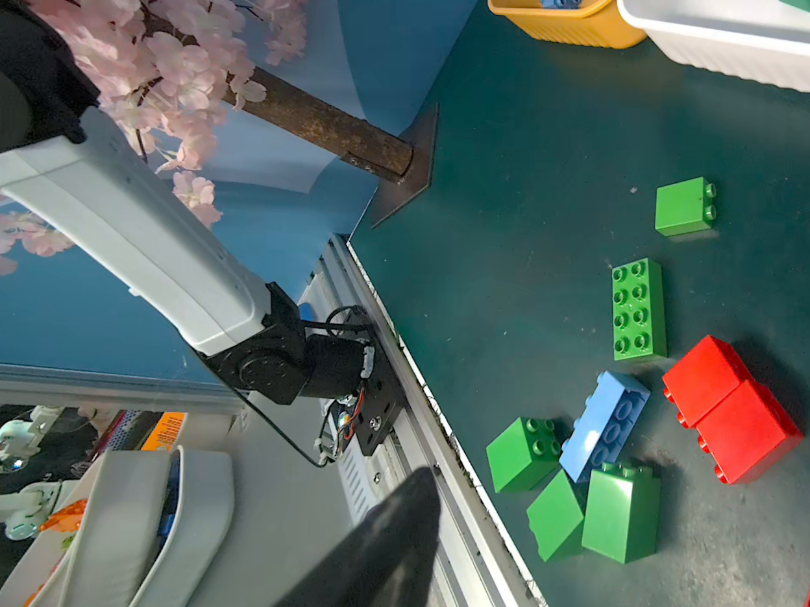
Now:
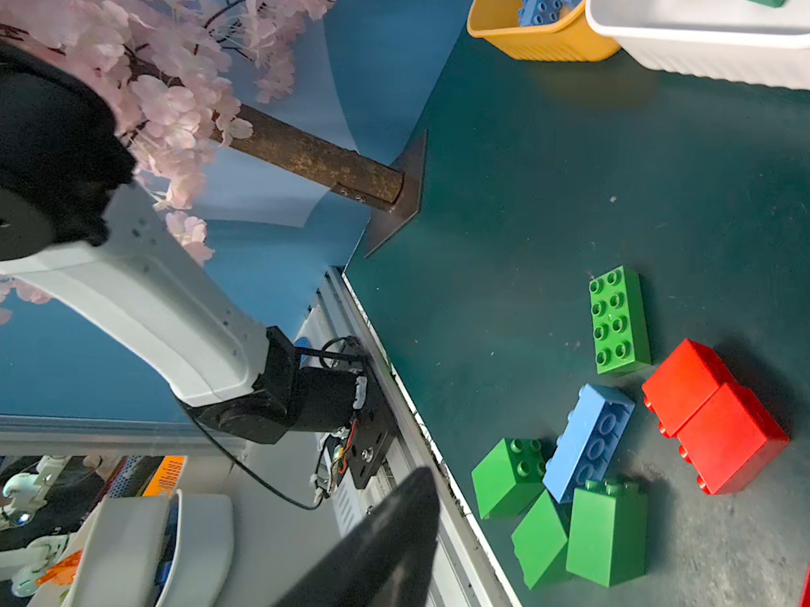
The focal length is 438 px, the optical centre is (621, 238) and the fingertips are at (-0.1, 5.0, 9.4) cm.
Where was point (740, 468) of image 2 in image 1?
[758, 461]
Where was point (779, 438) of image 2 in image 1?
[795, 435]
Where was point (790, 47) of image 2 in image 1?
out of view
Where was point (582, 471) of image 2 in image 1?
[598, 453]
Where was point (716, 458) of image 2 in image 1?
[735, 450]
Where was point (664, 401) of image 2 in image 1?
[684, 393]
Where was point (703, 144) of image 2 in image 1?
[728, 143]
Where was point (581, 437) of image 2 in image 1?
[599, 422]
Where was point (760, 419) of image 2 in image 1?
[779, 416]
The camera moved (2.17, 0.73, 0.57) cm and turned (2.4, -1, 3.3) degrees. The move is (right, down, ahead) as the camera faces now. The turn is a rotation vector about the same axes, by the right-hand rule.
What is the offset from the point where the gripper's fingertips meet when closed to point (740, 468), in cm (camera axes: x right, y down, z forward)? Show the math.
Same point in image 1: (758, 461)
Lens distortion: small
Without the rotation = (758, 461) rotated by (-2.4, 1, -3.3) degrees = (783, 477)
Parallax in x = 783 - 740 = 43 px
Pixels from centre = 783 - 621 = 162 px
Depth = (focal length * move right - pixels from centre * move ahead) / parallax = (438 * 2.17 - 162 * 0.57) / 43 = (950.46 - 92.34) / 43 = 858.12 / 43 = 20.0 cm
Right of the camera ~ 5.5 cm
Down from the camera ~ 9.9 cm
From the fingertips = (right, down, depth) - fingertips = (5.5, 9.9, 20.0) - (-0.1, 5.0, 9.4) = (5.6, 4.9, 10.6) cm
Between the fingers? no
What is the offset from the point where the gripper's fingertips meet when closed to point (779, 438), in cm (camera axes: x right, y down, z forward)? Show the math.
Same point in image 1: (795, 435)
Lens distortion: small
Without the rotation = (795, 435) rotated by (-2.4, 1, -3.3) degrees = (819, 448)
Parallax in x = 819 - 779 = 40 px
Pixels from centre = 819 - 621 = 198 px
Depth = (focal length * move right - pixels from centre * move ahead) / parallax = (438 * 2.17 - 198 * 0.57) / 40 = (950.46 - 112.86) / 40 = 837.6 / 40 = 20.9 cm
Right of the camera ~ 7.6 cm
Down from the camera ~ 9.0 cm
From the fingertips = (right, down, depth) - fingertips = (7.6, 9.0, 20.9) - (-0.1, 5.0, 9.4) = (7.7, 4.0, 11.5) cm
Between the fingers? no
